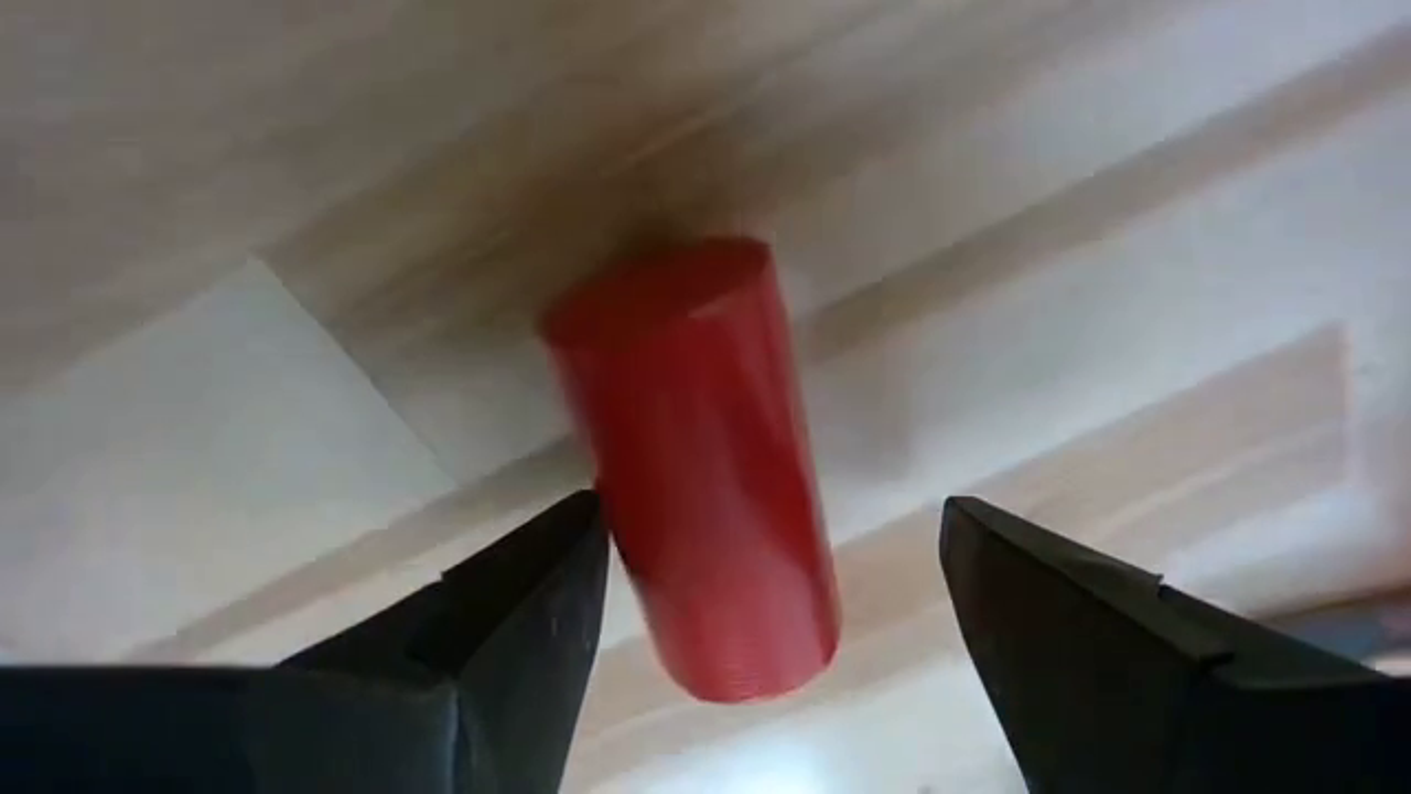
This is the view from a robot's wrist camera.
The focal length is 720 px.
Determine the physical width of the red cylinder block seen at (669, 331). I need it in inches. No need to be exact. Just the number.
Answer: 1
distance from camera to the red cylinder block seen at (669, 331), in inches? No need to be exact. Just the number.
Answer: 3
